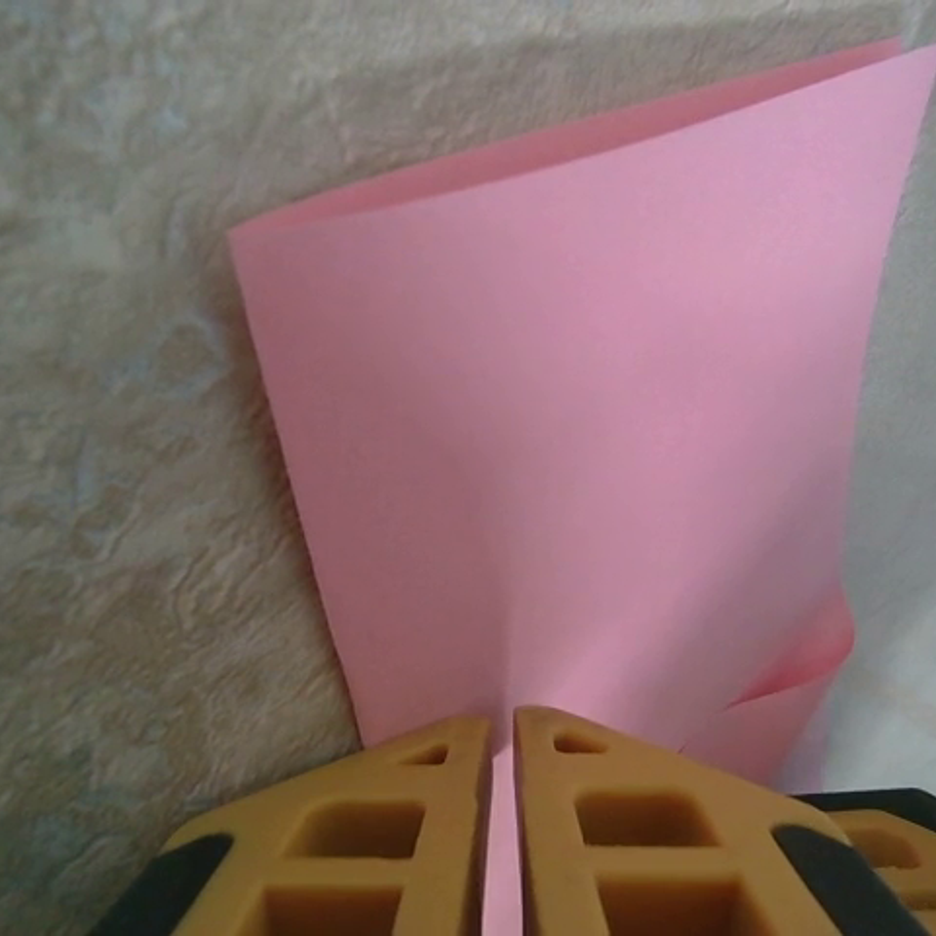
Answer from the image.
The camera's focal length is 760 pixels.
[request] What's the sideways correction so the jaws line up with the paper at 562,351? Answer in a sentence.
[reply] The lateral shift required before the jaws line up with the paper at 562,351 is 0.7 cm to the right.
[request] How far to go forward till I'm level with the paper at 562,351? Answer in a sentence.
[reply] Depth-wise, along the approach, the paper at 562,351 lies in front of the fingers by 0.7 cm.
